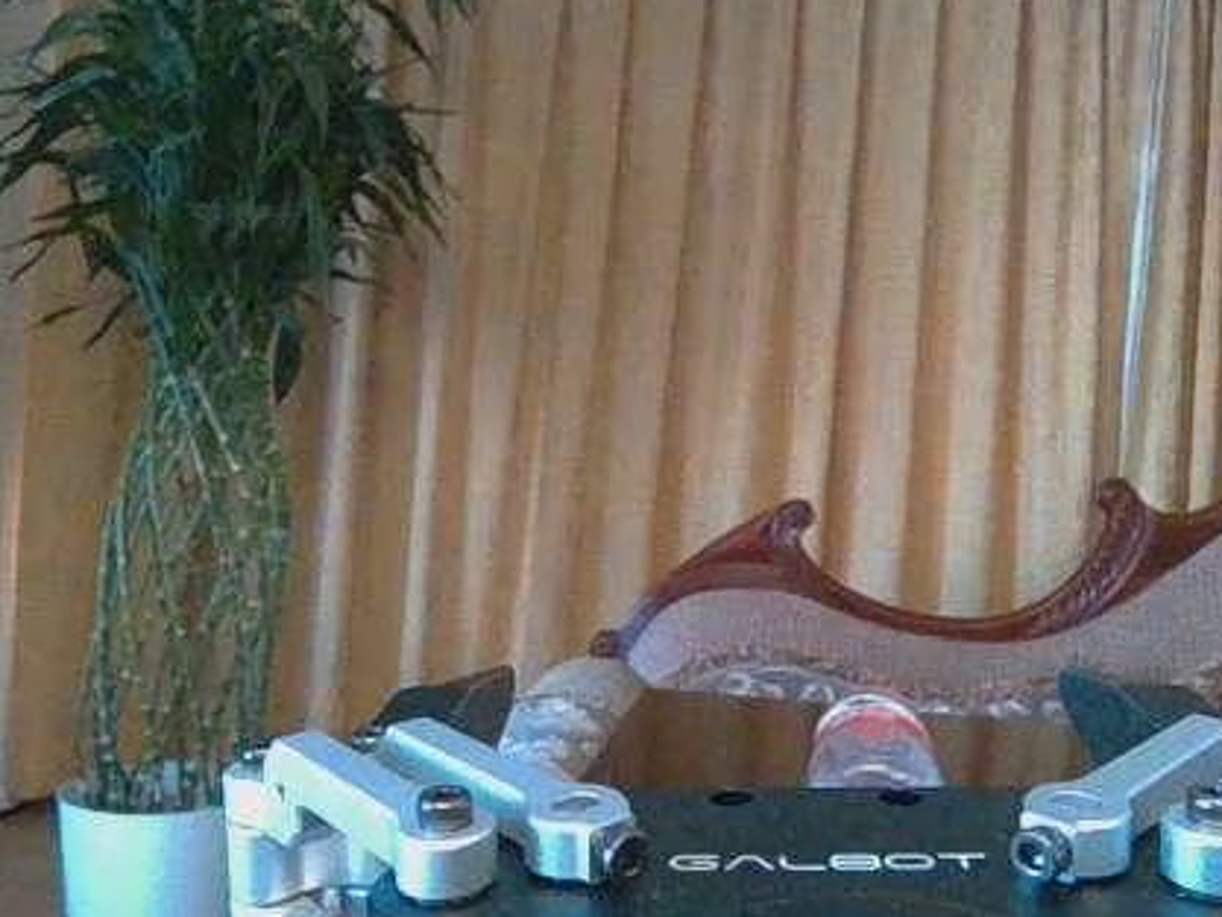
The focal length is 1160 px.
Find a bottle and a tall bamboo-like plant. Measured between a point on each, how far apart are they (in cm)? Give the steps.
Bottle: at (865, 742), depth ≈ 56.9 cm
Tall bamboo-like plant: at (203, 101), depth ≈ 180.8 cm
Difference across the image ≈ 111.8 cm
Depth difference = 180.8 - 56.9 = 123.9 cm
Total distance = √(difference across the image² + depth difference²) = √(111.8² + 123.9²) = 166.9 cm
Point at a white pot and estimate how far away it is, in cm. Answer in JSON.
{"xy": [145, 874], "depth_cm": 182.7}
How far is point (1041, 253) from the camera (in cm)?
253.4
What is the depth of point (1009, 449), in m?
2.533
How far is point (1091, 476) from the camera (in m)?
2.473
